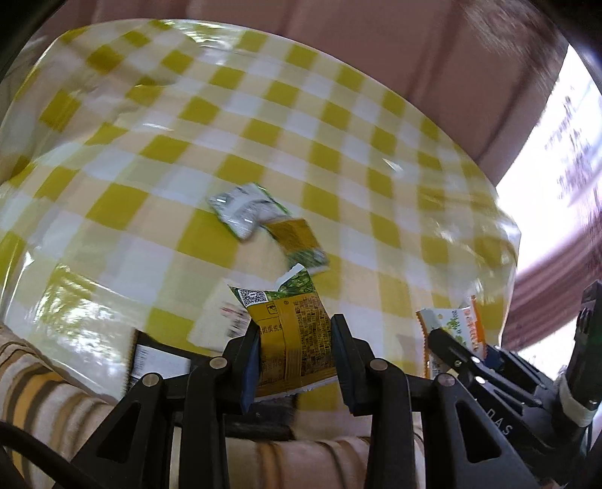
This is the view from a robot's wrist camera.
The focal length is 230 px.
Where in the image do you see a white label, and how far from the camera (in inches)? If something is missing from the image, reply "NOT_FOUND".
(158, 361), 5.0in

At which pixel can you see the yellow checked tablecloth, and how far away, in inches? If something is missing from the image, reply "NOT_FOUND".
(233, 124), 12.5in

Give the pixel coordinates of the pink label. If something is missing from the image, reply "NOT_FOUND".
NOT_FOUND

